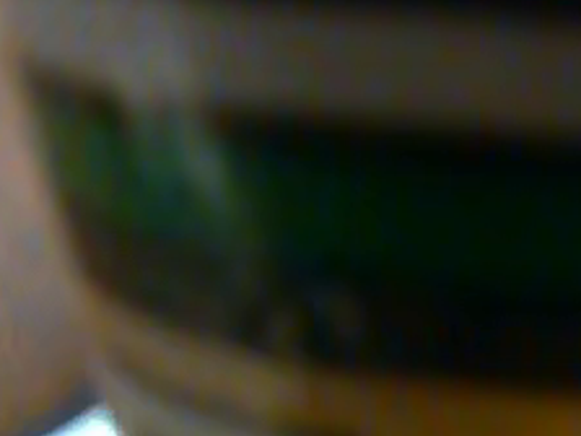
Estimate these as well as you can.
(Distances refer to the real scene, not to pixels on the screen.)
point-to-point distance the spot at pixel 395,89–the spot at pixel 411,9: 0.6 cm
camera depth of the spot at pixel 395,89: 6.0 cm
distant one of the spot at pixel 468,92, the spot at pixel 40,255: the spot at pixel 40,255
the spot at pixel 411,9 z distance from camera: 5.9 cm
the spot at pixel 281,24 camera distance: 6.3 cm
